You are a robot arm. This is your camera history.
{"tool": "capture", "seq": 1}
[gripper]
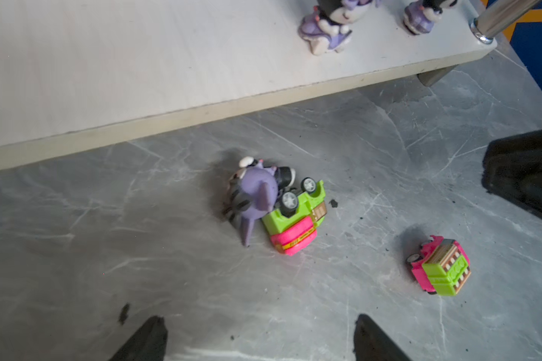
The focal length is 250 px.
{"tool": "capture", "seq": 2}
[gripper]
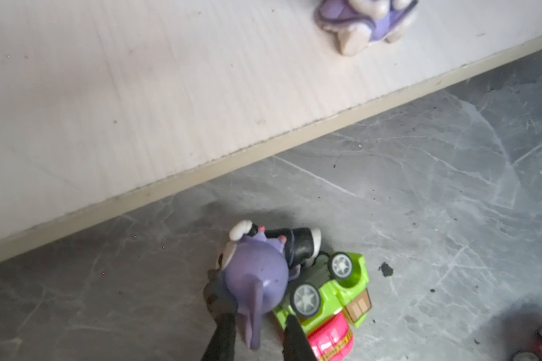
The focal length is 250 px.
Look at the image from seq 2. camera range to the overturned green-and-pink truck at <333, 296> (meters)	0.114
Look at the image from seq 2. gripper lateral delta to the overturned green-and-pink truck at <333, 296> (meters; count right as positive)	0.034
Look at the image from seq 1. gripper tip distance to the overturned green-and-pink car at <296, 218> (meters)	0.090
